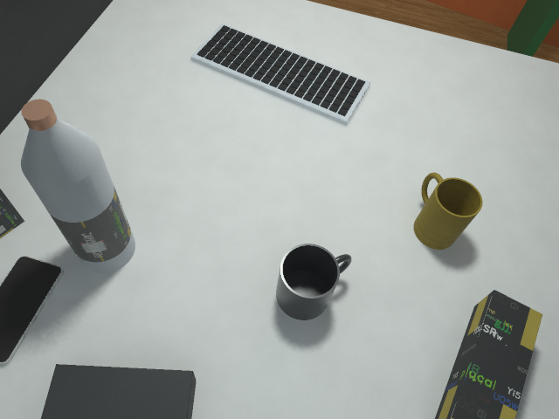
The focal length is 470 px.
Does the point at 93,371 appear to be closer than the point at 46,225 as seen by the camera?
Yes

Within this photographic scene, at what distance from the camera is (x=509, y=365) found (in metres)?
0.626

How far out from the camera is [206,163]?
0.852m

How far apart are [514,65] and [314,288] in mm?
737

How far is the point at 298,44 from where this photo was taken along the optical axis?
1.048m

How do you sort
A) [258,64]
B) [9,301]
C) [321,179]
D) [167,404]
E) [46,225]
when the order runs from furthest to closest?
[258,64] → [321,179] → [46,225] → [9,301] → [167,404]

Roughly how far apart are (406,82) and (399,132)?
0.148 metres

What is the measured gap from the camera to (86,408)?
0.571 meters

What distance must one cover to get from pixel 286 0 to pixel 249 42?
0.653 ft

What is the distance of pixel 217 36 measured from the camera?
3.333 ft

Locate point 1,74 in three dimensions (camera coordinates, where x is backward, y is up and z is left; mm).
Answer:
(-813, 234, 482)

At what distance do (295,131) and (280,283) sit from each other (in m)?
0.357

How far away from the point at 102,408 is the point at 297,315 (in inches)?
11.22

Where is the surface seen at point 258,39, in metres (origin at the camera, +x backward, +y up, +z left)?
(-1.020, 0.369, 0.047)

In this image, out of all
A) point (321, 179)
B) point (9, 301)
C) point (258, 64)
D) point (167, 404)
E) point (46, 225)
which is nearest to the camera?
point (167, 404)

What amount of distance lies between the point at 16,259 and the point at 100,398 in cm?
28.5

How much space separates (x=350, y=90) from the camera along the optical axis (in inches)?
37.88

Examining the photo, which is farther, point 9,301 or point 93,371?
point 9,301

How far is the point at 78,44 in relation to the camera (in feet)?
3.263

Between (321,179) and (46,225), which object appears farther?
(321,179)

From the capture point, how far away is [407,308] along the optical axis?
73.2 centimetres

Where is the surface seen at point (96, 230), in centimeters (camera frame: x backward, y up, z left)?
(-62.3, -2.7, 24.3)

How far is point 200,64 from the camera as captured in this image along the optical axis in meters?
0.986
